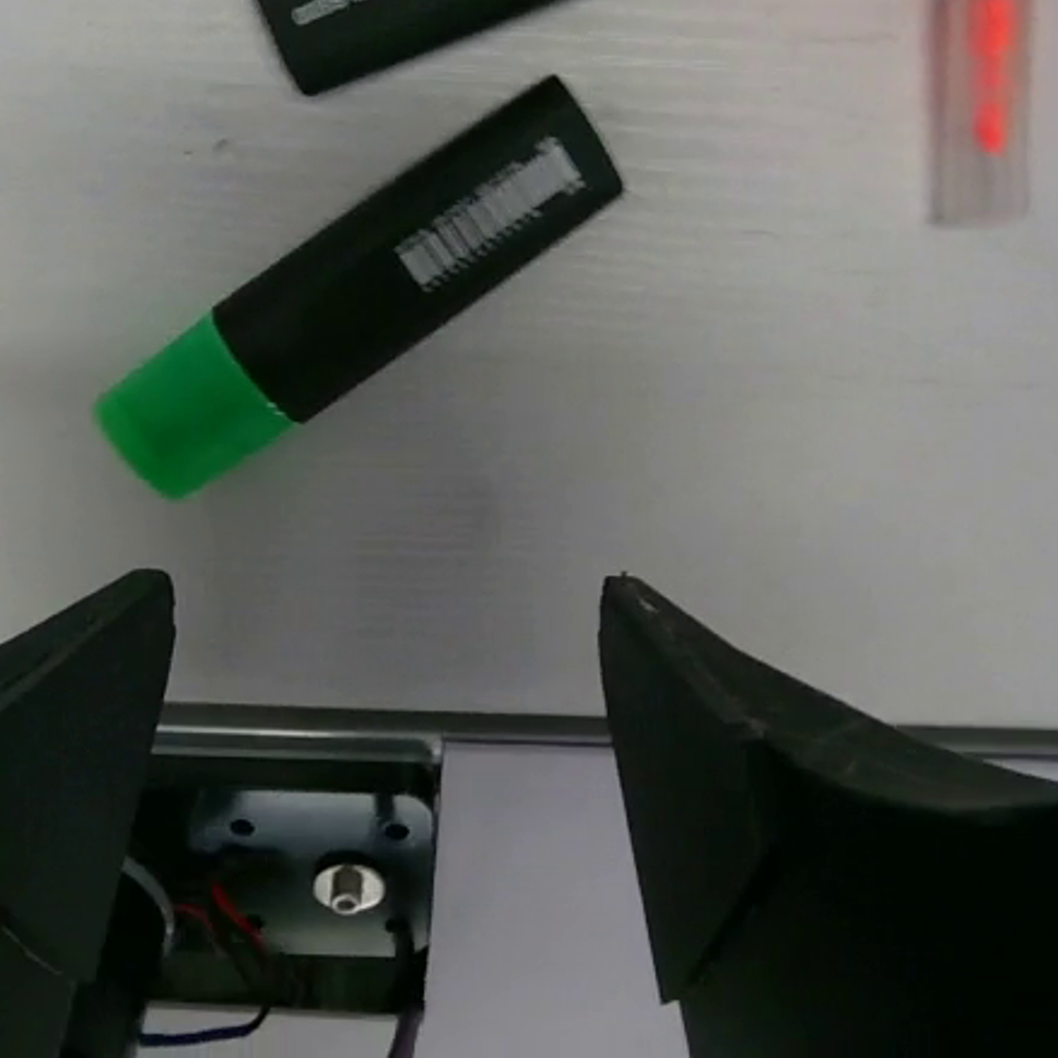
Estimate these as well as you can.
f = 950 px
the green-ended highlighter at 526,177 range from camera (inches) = 6.2
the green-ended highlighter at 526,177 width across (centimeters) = 2.5
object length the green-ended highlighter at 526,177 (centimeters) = 10.2
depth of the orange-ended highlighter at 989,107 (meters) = 0.154
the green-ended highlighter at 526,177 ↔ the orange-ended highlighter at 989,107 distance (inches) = 3.0
